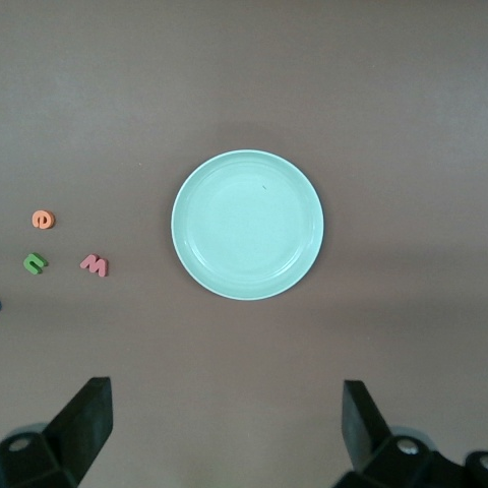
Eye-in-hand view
* **the blue plate located at <248, 221> depth estimate:** 532 millimetres
* **the blue plate located at <248, 221> width:** 198 millimetres
